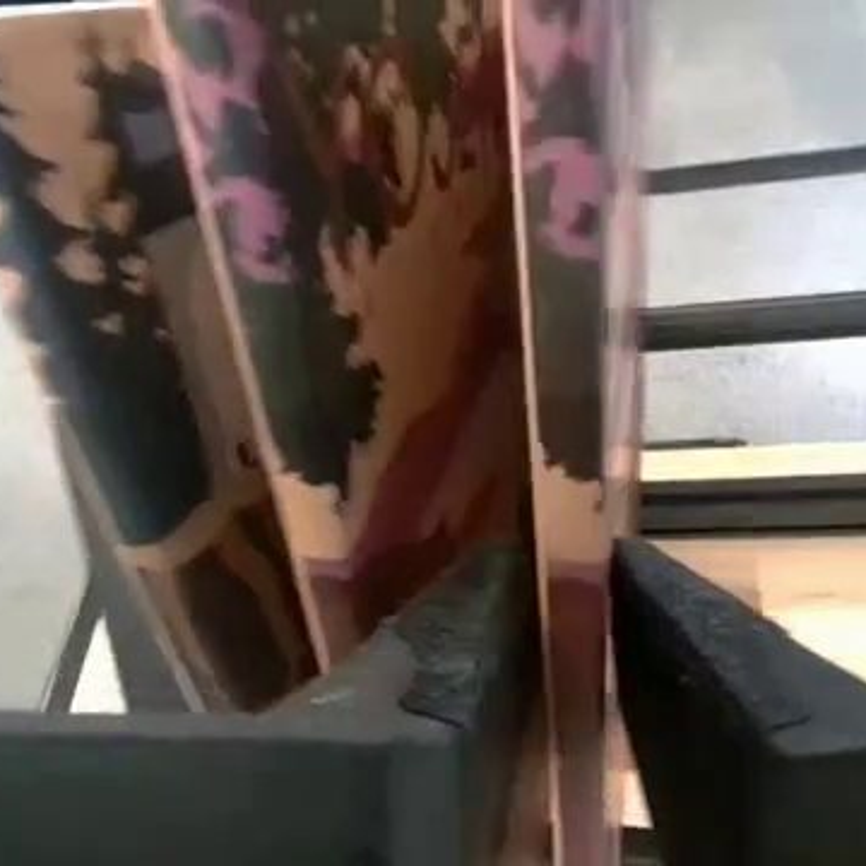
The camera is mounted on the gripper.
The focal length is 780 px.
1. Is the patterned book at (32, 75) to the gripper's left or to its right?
To reach the patterned book at (32, 75), the hand has to go left.
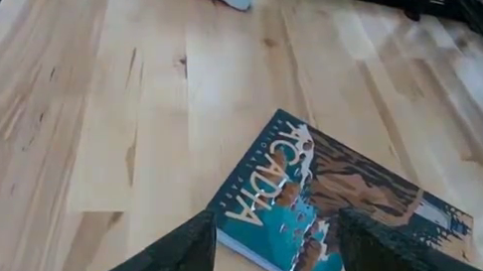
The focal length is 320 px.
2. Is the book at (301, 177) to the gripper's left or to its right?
To reach the book at (301, 177), the hand has to go right.
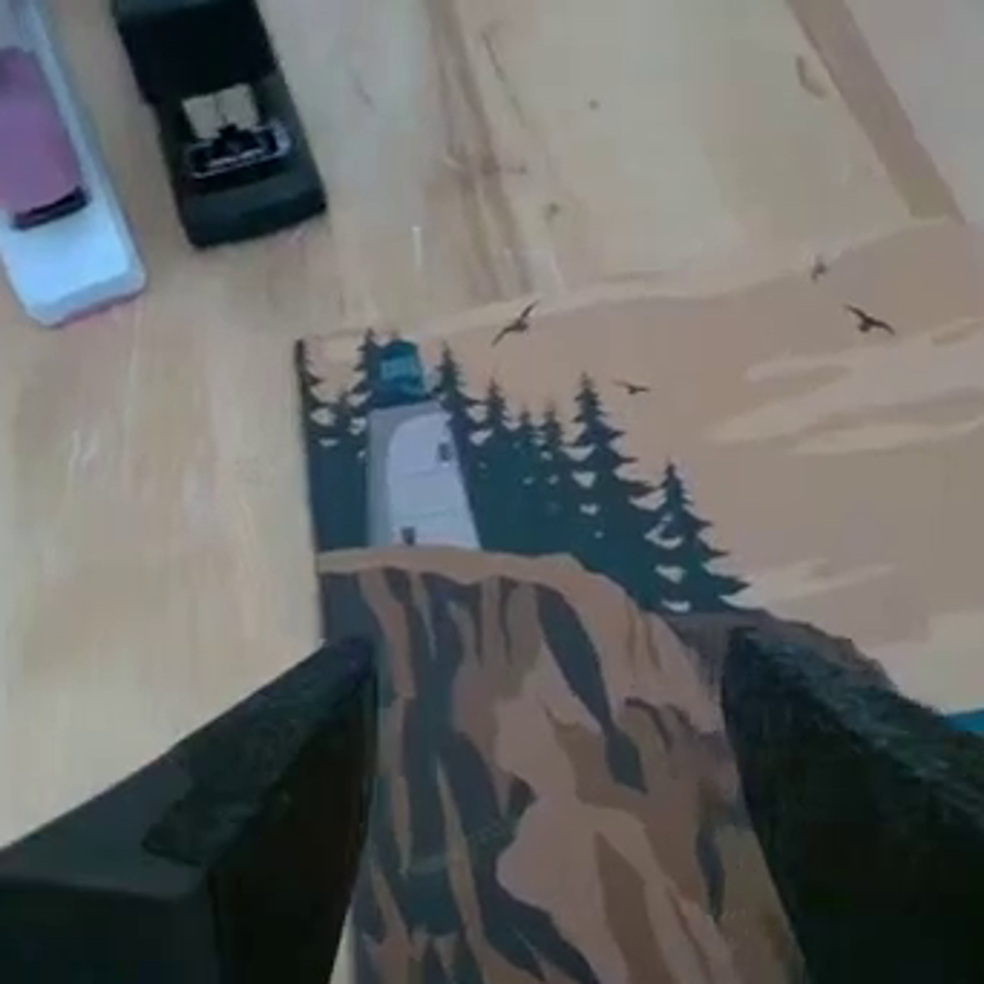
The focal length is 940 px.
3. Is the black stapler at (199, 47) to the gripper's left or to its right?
To reach the black stapler at (199, 47), the hand has to go left.
